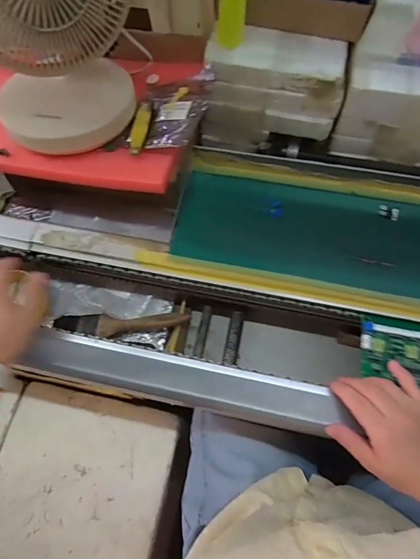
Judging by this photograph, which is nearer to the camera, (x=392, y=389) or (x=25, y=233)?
(x=392, y=389)

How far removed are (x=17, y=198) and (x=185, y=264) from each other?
36.3 centimetres

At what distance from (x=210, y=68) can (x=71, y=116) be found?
0.21 metres

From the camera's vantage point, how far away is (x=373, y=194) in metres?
0.53

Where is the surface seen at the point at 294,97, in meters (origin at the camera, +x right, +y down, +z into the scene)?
(0.133, -0.288, 0.566)

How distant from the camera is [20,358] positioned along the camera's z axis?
1.339 feet

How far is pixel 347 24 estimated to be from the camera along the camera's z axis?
0.54 meters

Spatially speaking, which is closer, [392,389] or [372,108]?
[392,389]

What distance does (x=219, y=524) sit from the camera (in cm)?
45.2

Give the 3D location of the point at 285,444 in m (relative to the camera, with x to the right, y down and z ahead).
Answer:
(0.112, 0.243, 0.528)

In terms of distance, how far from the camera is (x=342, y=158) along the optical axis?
64.3cm

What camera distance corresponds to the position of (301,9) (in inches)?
21.77

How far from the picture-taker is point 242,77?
1.827ft

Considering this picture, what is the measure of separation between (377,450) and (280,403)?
3.96 inches

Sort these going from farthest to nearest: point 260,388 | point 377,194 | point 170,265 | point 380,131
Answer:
1. point 380,131
2. point 377,194
3. point 170,265
4. point 260,388

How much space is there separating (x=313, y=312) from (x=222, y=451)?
24.0 cm

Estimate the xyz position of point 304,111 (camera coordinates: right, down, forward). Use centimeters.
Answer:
(15.2, -27.2, 57.8)

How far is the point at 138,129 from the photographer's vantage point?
514 millimetres

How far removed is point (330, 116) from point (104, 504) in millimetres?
709

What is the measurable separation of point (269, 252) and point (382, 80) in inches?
12.93

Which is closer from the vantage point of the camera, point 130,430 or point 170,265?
point 170,265

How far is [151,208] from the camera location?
607mm

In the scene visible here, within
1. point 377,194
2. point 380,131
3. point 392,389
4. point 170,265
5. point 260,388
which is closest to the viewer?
point 392,389
